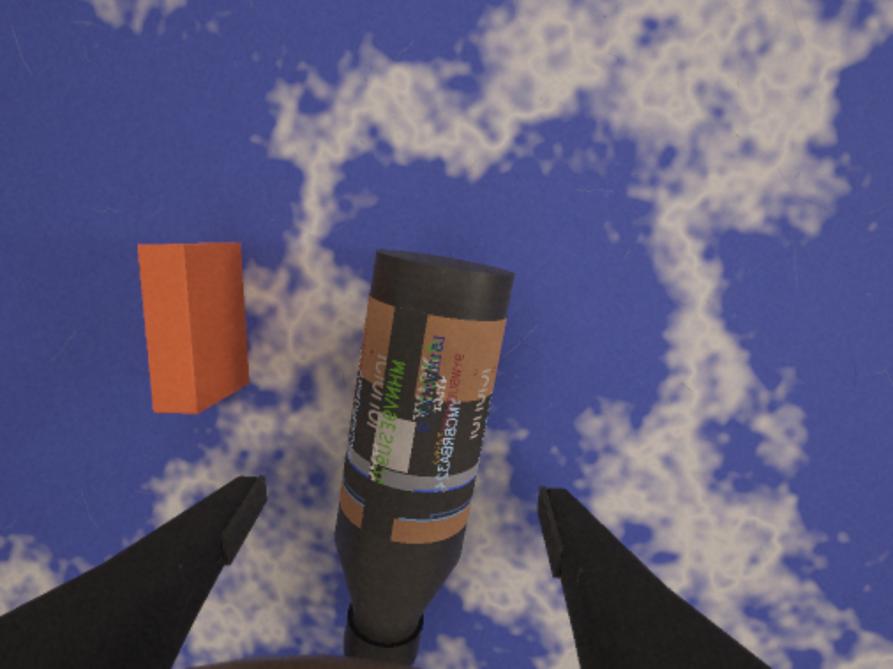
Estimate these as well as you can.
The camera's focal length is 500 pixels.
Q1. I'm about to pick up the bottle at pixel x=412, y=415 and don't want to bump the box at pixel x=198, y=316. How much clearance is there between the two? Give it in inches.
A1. 2 in.

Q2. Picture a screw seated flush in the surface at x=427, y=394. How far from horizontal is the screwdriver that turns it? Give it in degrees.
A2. 81 degrees.

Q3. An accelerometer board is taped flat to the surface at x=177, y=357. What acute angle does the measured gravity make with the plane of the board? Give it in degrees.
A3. 90 degrees.

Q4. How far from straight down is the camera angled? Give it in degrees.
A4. 13 degrees.

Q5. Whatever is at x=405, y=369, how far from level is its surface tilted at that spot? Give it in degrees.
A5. 11 degrees.

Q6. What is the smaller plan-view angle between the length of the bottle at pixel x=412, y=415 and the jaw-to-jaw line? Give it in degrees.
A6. 82 degrees.

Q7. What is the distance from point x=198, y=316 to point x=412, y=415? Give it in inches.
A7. 3 in.

